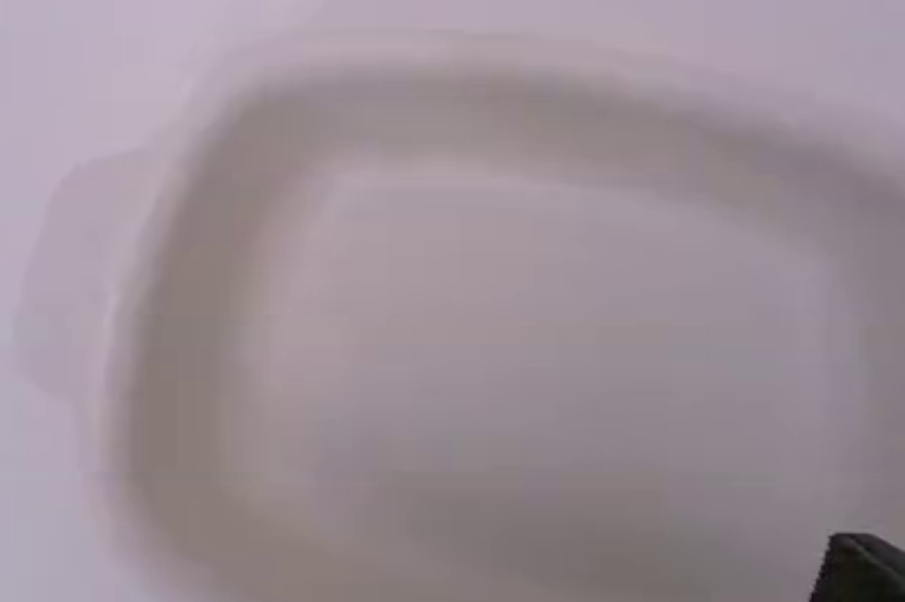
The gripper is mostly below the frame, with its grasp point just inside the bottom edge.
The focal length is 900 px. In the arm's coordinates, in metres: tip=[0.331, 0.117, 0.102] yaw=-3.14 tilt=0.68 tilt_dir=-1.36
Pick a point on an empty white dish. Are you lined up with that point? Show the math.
Empty white dish: at (541, 368)
Where the gripper would land if lowered straight down: (481, 510)
Error right in the image ≈ 0.016 m
Error up in the image ≈ 0.035 m
Image right, in the arm's axes = (cos(yaw), sin(yaw)) = (cos(-3.14), sin(-3.14)) = (-1.000, -0.002)
Image up, in the arm's axes = (-sin(yaw), cos(yaw)) = (0.002, -1.000)
Move = error right * image right + error up * image up = 0.016 * (-1.000, -0.002) + 0.035 * (0.002, -1.000) = (-0.016, -0.035) m
Goal = tip + move = (0.331, 0.117) + (-0.016, -0.035) = (0.315, 0.082) m
Length of the move = sqrt((-0.016)^2 + (-0.035)^2) = 0.038 m
Lined up (within 0.02 m)? 0.038 >= 0.02, so no
